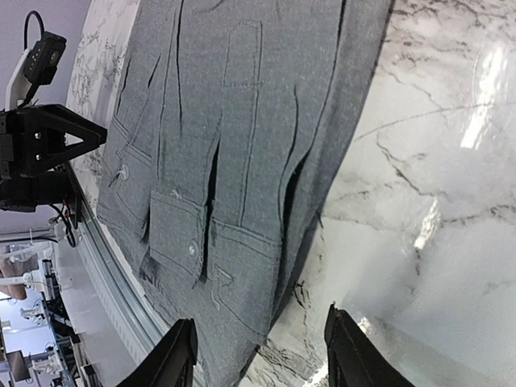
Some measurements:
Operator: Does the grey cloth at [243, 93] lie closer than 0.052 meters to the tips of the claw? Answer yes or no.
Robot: No.
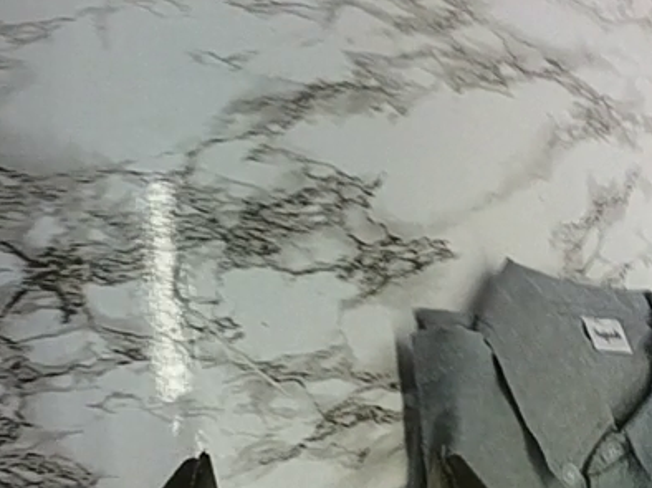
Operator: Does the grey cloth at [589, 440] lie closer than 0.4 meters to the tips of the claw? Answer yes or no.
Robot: Yes.
